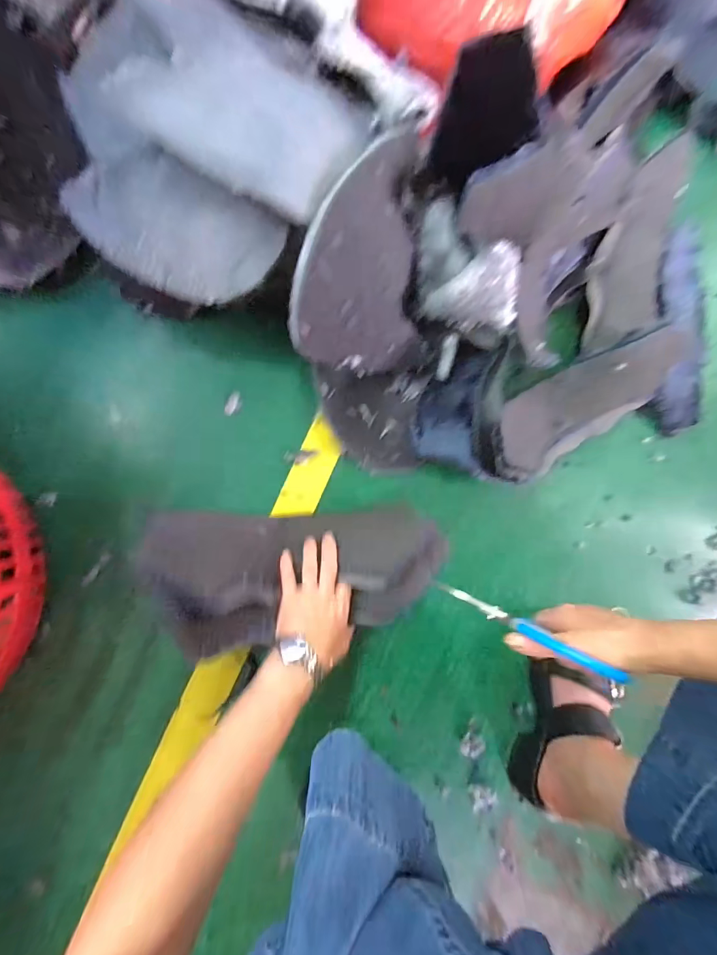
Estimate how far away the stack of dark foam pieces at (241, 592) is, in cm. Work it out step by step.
Opposite edges: (133, 567), (444, 559)
Actual span ~ 34.7 cm
Apparent span = sqrt((444 - 133)**2 + (567 - 559)**2) = 311 px
Focal length ~ 400 px
Depth = focal length * actual span / apparent span = 400 * 34.7 / 311 = 44.6 cm
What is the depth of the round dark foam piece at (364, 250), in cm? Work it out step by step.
Opposite edges: (382, 135), (383, 373)
Actual span ~ 23.9 cm
Apparent span = sqrt((383 - 382)**2 + (373 - 135)**2) = 238 px
Depth = focal length * actual span / apparent span = 400 * 23.9 / 238 = 40.2 cm
